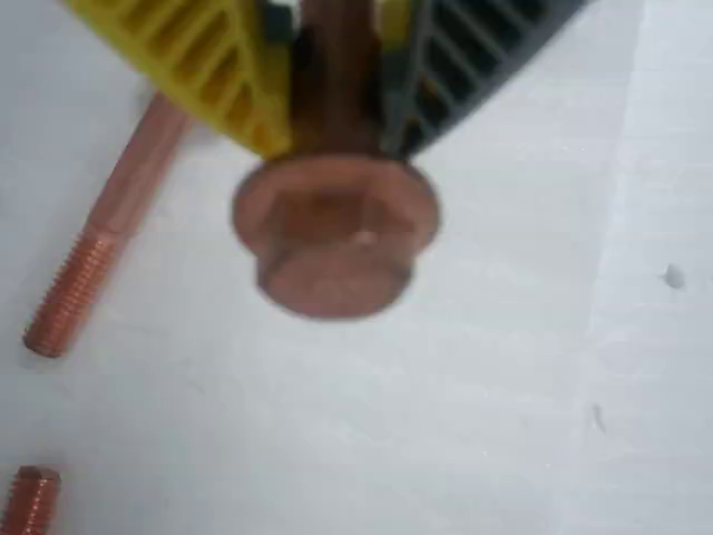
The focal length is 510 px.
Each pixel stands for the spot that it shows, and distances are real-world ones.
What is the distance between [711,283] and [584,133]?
82mm

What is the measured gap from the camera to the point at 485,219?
21.7cm

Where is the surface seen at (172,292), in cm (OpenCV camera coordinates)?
(-7.8, 1.4, 22.9)

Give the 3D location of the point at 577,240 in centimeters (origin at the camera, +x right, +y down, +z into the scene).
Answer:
(9.9, -0.9, 21.6)

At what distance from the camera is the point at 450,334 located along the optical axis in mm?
221

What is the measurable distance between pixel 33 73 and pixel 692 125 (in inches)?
11.40

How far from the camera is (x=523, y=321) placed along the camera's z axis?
21.8 cm

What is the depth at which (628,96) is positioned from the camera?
0.212 meters

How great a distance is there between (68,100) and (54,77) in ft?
0.042

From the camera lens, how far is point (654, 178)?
213 millimetres

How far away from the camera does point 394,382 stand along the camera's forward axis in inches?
8.79

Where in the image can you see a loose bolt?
[106, 235]

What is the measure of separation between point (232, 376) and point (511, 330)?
125 millimetres

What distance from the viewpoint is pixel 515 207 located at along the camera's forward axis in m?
0.217

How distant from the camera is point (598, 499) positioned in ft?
0.717
